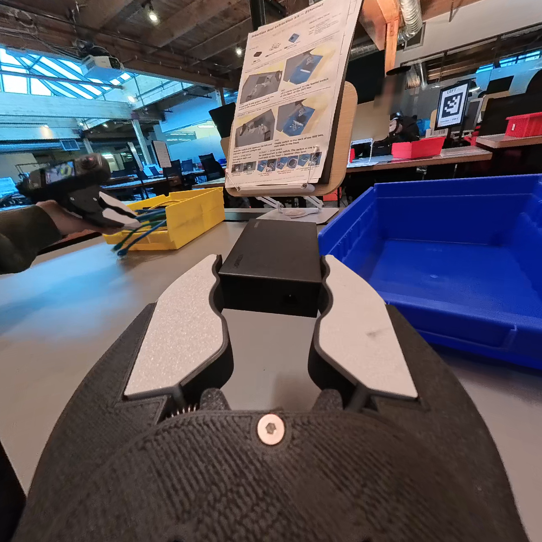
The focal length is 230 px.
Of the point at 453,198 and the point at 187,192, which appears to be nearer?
the point at 453,198

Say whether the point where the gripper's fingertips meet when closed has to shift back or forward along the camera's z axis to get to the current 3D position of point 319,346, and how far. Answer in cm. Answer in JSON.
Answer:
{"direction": "back", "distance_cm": 7.1}

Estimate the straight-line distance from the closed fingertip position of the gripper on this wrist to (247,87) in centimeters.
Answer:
68.1

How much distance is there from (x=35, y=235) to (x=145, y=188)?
11.596 ft

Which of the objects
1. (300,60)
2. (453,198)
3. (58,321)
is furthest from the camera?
(300,60)

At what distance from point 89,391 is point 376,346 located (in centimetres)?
8.4

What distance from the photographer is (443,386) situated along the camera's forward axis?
6.3 cm

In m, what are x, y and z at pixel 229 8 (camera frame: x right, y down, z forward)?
(-0.774, -4.947, 4.283)

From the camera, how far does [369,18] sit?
3989 millimetres

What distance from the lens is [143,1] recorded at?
12.447 ft

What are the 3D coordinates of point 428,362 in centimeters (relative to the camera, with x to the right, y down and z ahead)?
(4.7, 2.7, 6.9)

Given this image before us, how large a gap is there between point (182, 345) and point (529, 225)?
1.428 ft

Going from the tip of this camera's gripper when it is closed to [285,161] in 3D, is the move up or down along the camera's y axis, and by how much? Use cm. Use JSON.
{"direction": "up", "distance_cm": 25.2}

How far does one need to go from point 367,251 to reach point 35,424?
1.427 feet

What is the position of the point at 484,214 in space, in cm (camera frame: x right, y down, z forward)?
(32.8, -8.7, 34.9)

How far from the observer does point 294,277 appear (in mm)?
114

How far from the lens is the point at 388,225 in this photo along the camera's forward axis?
426 millimetres

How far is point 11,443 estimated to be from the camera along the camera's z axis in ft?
0.591

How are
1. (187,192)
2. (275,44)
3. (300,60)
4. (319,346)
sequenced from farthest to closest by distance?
(187,192) > (275,44) > (300,60) > (319,346)

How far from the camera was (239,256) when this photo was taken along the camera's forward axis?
5.09 inches

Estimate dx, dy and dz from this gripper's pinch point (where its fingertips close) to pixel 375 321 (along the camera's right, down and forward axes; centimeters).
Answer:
(3.7, 2.6, -6.2)

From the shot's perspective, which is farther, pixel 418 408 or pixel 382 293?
pixel 382 293

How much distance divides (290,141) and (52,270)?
641 mm

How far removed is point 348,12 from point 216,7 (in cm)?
540.5

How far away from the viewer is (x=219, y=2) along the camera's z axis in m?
3.883

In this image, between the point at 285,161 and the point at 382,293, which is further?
the point at 285,161

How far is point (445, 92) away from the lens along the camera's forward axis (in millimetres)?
1937
